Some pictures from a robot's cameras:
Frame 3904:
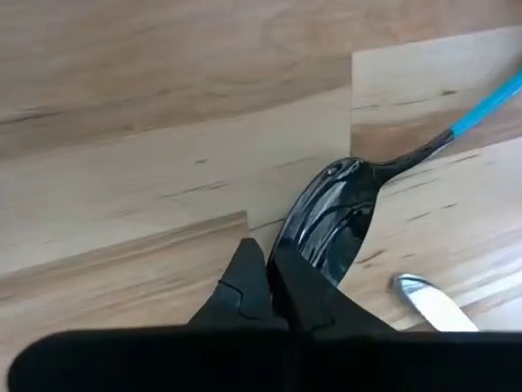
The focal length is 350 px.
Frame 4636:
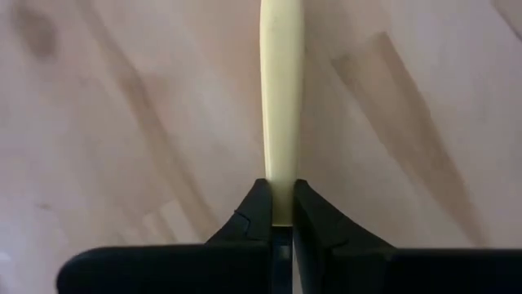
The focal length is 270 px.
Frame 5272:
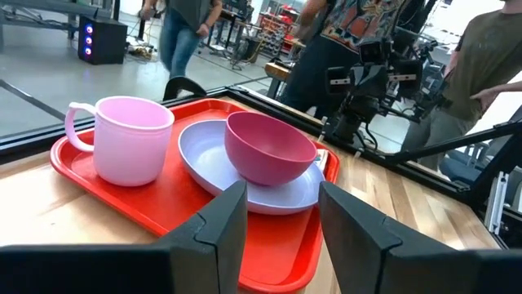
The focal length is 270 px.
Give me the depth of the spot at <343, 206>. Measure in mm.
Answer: 80
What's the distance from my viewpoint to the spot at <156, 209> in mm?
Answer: 311
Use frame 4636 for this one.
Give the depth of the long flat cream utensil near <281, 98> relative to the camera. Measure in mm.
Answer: 99
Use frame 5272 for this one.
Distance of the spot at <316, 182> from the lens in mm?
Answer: 449
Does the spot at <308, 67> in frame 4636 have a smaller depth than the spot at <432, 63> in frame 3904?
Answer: No.
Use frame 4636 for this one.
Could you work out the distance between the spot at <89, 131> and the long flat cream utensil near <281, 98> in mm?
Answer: 94
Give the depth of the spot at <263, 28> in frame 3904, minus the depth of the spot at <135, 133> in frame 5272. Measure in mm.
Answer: -192
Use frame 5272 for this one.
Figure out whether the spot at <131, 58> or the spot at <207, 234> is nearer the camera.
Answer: spot at <207, 234>
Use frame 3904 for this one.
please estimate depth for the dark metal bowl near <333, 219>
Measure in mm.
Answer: 112
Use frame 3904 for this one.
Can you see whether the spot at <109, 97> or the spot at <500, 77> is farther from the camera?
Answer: spot at <500, 77>
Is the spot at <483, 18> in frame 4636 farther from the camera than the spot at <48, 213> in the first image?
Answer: Yes.
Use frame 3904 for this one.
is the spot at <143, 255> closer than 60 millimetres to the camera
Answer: No.
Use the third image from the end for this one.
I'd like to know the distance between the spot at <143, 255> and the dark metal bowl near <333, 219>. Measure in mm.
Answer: 60
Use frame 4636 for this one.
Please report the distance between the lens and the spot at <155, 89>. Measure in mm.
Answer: 127
